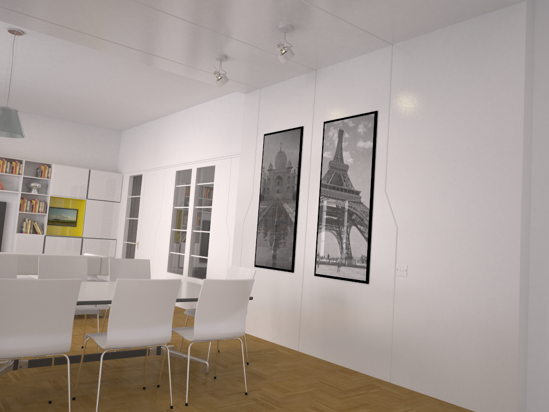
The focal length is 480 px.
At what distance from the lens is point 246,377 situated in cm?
428

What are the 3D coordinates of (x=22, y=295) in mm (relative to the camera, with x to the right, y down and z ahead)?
(-1479, 583, 2792)

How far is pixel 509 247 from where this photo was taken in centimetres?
374

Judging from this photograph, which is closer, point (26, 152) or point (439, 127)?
point (439, 127)

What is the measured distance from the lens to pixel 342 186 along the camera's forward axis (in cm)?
518

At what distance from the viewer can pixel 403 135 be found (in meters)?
4.65

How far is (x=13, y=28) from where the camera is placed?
220 inches

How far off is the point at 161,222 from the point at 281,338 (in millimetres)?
4130

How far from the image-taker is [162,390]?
3.79 meters

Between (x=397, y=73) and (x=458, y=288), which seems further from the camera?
(x=397, y=73)

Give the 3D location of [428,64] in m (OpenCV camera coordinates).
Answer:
(1.46, -1.25, 4.52)

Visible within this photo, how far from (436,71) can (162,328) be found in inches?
130

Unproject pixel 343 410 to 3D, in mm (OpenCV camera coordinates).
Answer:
(530, 1634, 3630)

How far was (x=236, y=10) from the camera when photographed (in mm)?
4382

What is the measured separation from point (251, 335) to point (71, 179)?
19.5 feet

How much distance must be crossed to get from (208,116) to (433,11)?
15.1ft

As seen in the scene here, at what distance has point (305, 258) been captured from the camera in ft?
18.1

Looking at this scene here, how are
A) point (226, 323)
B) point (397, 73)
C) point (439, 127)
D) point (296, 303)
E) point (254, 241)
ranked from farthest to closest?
point (254, 241), point (296, 303), point (397, 73), point (439, 127), point (226, 323)

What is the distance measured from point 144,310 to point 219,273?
155 inches

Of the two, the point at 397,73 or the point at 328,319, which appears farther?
the point at 328,319

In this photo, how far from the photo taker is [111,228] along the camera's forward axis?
414 inches

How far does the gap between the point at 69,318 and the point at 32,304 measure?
265mm

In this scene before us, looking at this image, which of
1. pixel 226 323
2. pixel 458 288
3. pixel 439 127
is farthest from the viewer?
pixel 439 127
